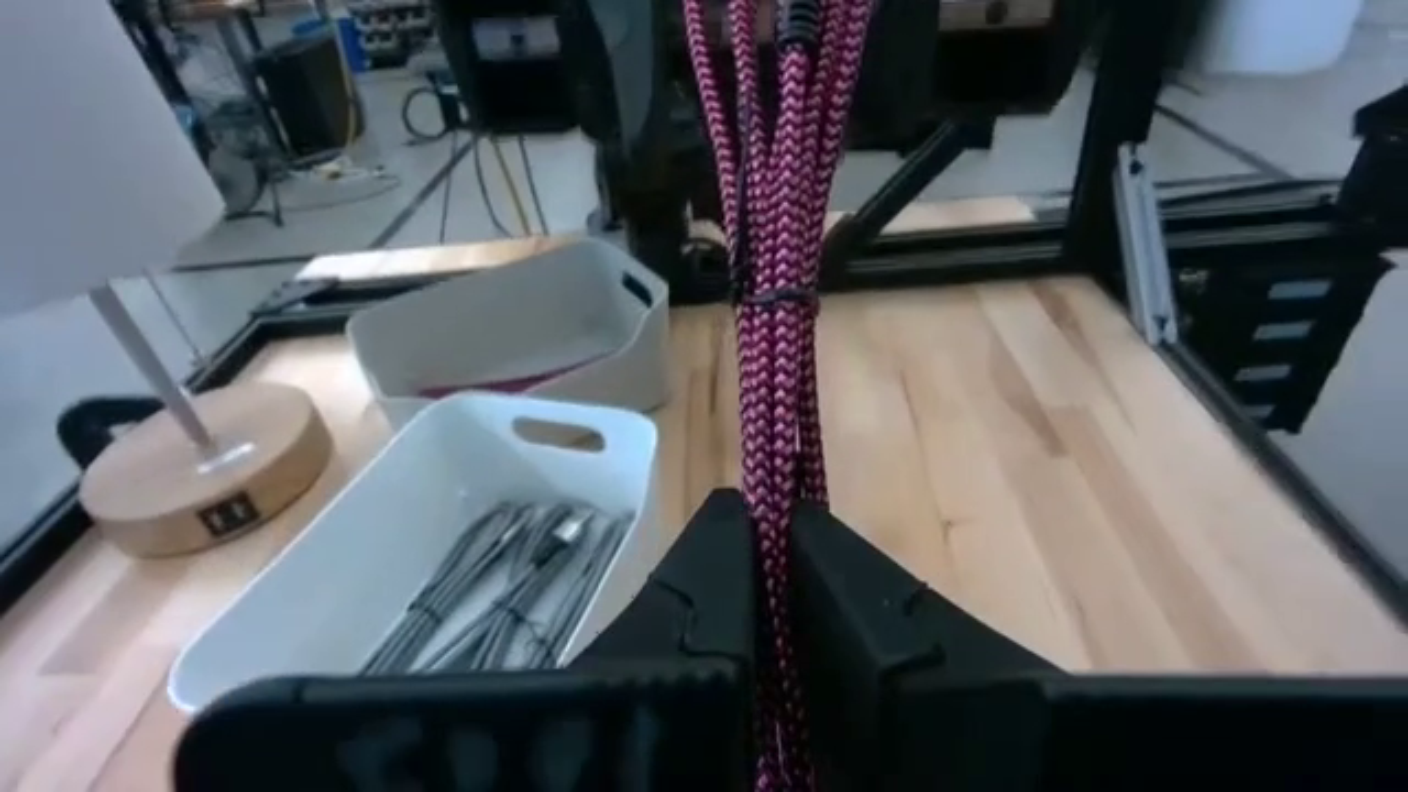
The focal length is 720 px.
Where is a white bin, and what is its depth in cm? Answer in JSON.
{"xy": [544, 326], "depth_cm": 56.7}
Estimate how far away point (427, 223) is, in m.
3.13
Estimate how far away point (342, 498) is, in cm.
33.5
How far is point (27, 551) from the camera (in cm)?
42.4
